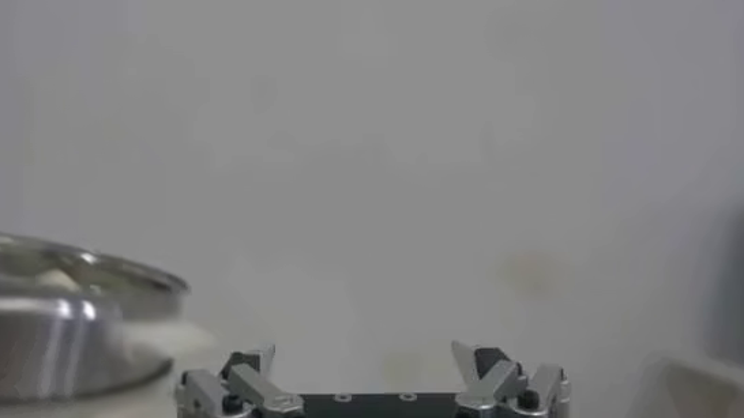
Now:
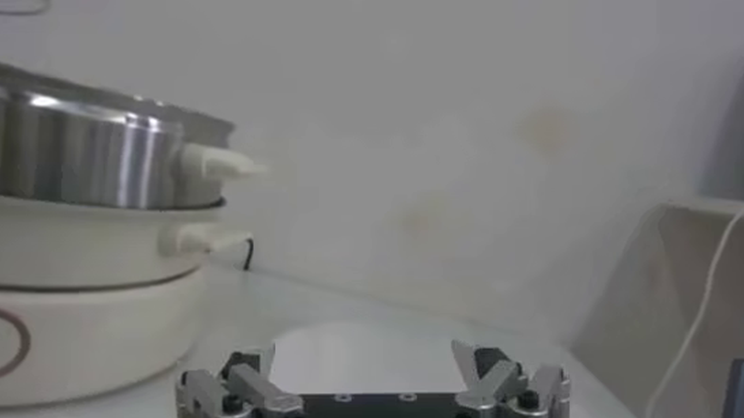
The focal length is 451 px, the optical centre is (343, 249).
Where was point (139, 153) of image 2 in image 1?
[67, 344]
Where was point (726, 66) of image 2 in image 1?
[714, 220]
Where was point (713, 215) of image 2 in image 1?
[723, 381]
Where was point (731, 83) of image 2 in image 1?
[722, 237]
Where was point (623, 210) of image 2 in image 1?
[626, 365]
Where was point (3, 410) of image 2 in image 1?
out of view
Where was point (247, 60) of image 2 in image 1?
[238, 205]
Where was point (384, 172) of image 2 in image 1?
[370, 318]
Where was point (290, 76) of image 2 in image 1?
[279, 222]
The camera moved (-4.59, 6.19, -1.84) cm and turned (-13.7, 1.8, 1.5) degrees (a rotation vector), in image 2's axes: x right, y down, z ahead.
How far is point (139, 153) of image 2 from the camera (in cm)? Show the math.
Match in image 1: (67, 344)
Lens distortion: small
With the camera's turn undone = (67, 344) rotated by (13.7, -1.8, -1.5) degrees = (55, 243)
Parallax in y = 243 - 153 = 90 px
Pixels from centre = 243 - 249 = -6 px
Depth = (focal length * move down - pixels from centre * move ahead) / parallax = (451 * 6.19 - (-6) * (-1.84)) / 90 = (2791.69 - 11.04) / 90 = 2780.65 / 90 = 30.9 cm
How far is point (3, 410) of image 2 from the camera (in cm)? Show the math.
Match in image 1: out of view, so can't triangulate
Depth by eye ~ 30.2 cm
